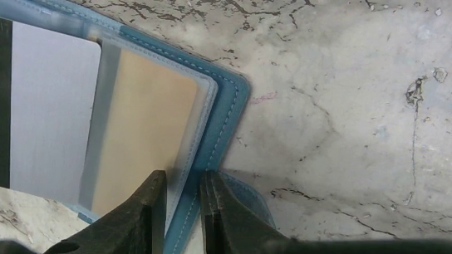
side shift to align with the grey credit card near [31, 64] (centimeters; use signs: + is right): -6
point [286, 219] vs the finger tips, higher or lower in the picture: lower
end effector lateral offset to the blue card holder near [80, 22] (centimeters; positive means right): -4
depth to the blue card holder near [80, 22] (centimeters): 15
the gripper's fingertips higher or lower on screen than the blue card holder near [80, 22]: lower
